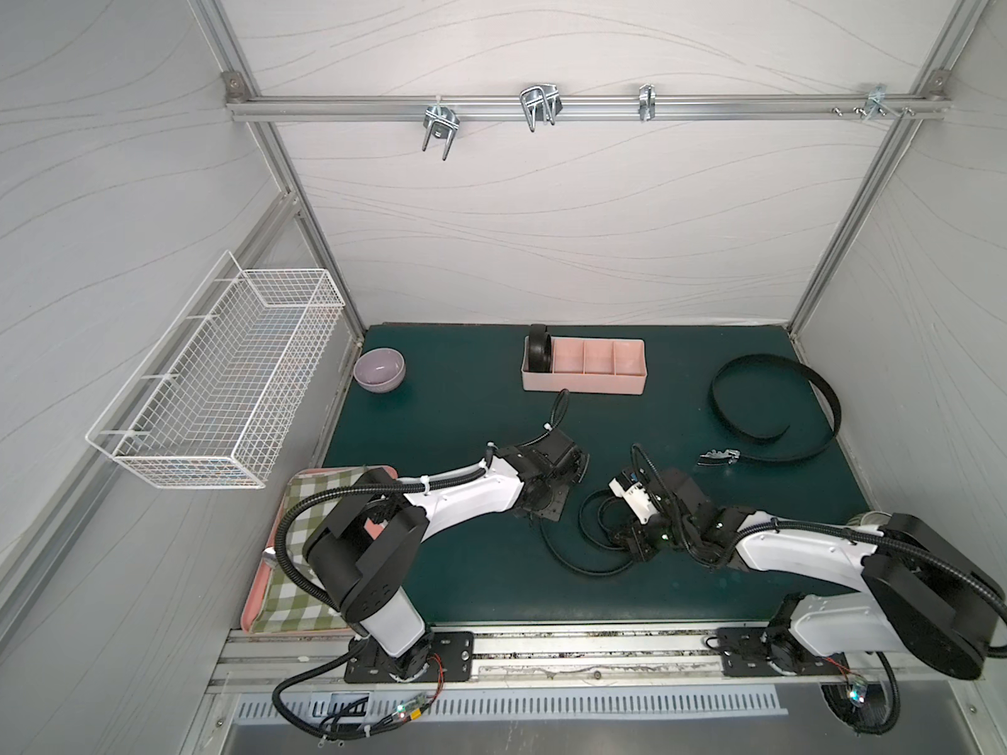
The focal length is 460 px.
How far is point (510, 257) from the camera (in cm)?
110.3
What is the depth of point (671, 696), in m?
0.722
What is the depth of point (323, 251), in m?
1.048
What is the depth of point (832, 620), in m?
0.576
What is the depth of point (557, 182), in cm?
95.9
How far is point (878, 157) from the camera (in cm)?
91.9
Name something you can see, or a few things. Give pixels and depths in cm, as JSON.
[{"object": "long black belt", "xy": [539, 348], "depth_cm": 102.9}, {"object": "black belt right side", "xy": [708, 456], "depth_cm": 95.6}, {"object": "purple bowl", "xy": [379, 370], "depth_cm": 109.9}, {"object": "white wire basket", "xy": [220, 394], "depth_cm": 70.1}, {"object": "white vent strip", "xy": [441, 705], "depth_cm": 71.2}, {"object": "horizontal aluminium rail", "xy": [236, 106], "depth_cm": 77.8}]
